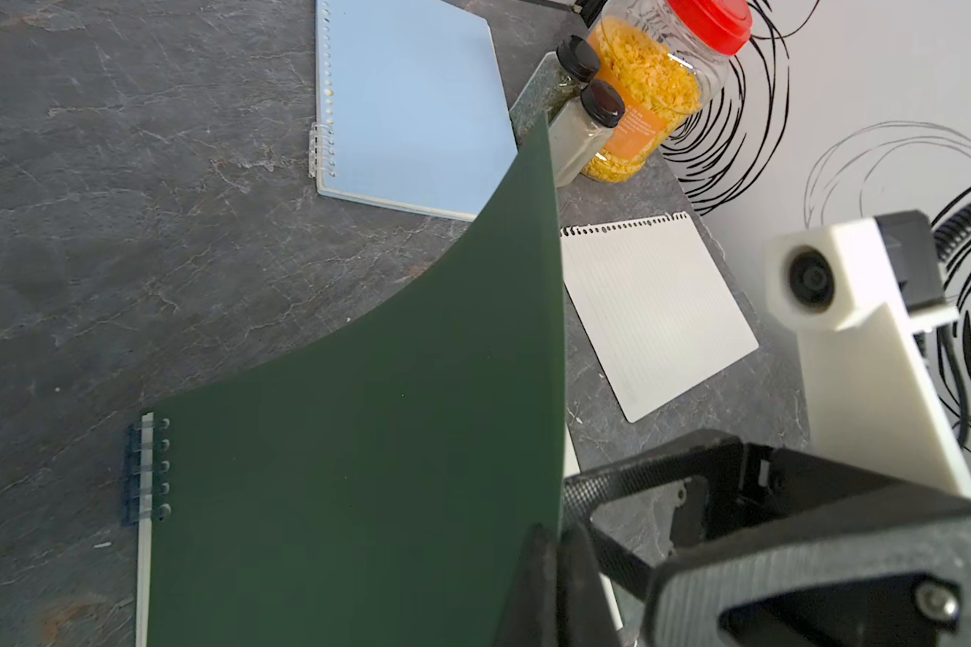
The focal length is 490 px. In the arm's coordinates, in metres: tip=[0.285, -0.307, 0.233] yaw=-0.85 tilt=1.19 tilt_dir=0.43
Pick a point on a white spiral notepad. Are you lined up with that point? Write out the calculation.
White spiral notepad: pixel (653, 300)
Spot straight below the gripper: (298, 605)
Error right in the picture ≈ 0.275 m
Error up in the picture ≈ 0.260 m
Picture right, in the arm's axes = (cos(yaw), sin(yaw)) = (cos(-0.85), sin(-0.85)) = (0.660, -0.751)
Picture up, in the arm's axes = (-sin(yaw), cos(yaw)) = (0.751, 0.660)
Move = error right × picture right + error up × picture up = 0.275 × (0.660, -0.751) + 0.260 × (0.751, 0.660) = (0.377, -0.035) m
New position = tip + move = (0.285, -0.307) + (0.377, -0.035) = (0.662, -0.342) m
Length of the move = √(0.377² + (-0.035)²) = 0.379 m
Lined up (within 0.02 m)? 0.379 ≥ 0.02, so no
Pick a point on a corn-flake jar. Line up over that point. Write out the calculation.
Corn-flake jar: pixel (672, 26)
Spot straight below the gripper: (298, 605)
Error right in the picture ≈ 0.160 m
Error up in the picture ≈ 0.402 m
Picture right, in the arm's axes = (cos(yaw), sin(yaw)) = (cos(-0.85), sin(-0.85)) = (0.660, -0.751)
Picture up, in the arm's axes = (-sin(yaw), cos(yaw)) = (0.751, 0.660)
Move = error right × picture right + error up × picture up = 0.160 × (0.660, -0.751) + 0.402 × (0.751, 0.660) = (0.408, 0.145) m
New position = tip + move = (0.285, -0.307) + (0.408, 0.145) = (0.693, -0.162) m
Length of the move = √(0.408² + 0.145²) = 0.433 m
Lined up before moving (within 0.02 m)? 0.433 ≥ 0.02, so no
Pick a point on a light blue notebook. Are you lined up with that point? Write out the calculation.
Light blue notebook: pixel (409, 136)
Spot straight below the gripper: (298, 605)
Error right in the picture ≈ -0.004 m
Error up in the picture ≈ 0.320 m
Picture right, in the arm's axes = (cos(yaw), sin(yaw)) = (cos(-0.85), sin(-0.85)) = (0.660, -0.751)
Picture up, in the arm's axes = (-sin(yaw), cos(yaw)) = (0.751, 0.660)
Move = error right × picture right + error up × picture up = -0.004 × (0.660, -0.751) + 0.320 × (0.751, 0.660) = (0.238, 0.214) m
New position = tip + move = (0.285, -0.307) + (0.238, 0.214) = (0.523, -0.093) m
Length of the move = √(0.238² + 0.214²) = 0.320 m
Lined up (within 0.02 m)? 0.320 ≥ 0.02, so no
